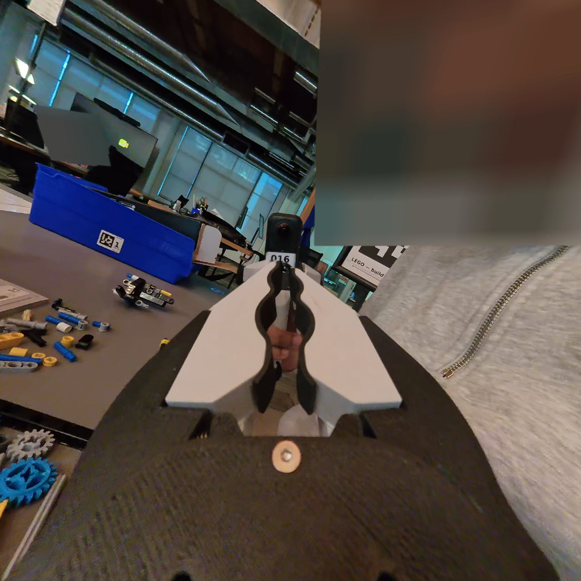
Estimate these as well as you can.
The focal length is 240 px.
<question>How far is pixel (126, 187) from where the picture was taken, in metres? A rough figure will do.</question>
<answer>2.26 metres</answer>
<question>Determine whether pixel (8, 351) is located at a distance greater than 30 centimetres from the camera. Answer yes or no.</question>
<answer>no</answer>
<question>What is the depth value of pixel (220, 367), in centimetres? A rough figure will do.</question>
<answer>7 centimetres</answer>
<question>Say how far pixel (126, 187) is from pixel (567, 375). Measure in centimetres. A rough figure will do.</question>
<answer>289 centimetres</answer>
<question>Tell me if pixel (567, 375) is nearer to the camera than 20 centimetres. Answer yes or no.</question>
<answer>yes</answer>
